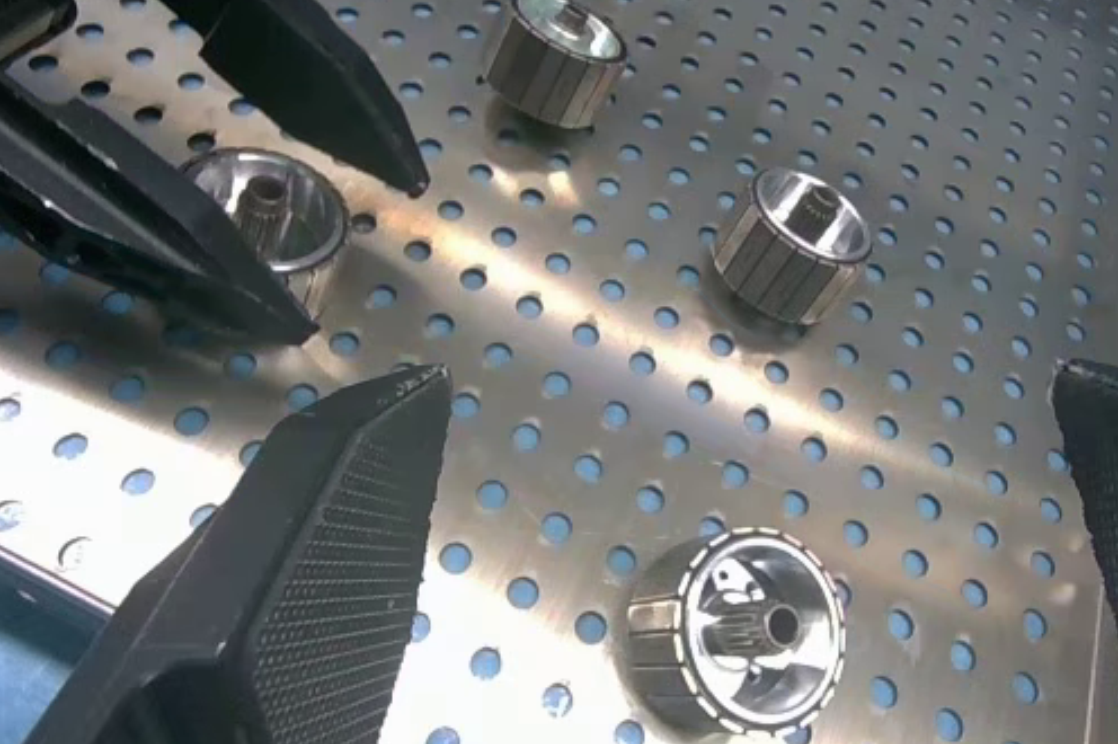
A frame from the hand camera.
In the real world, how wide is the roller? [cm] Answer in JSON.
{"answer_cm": 4.3}
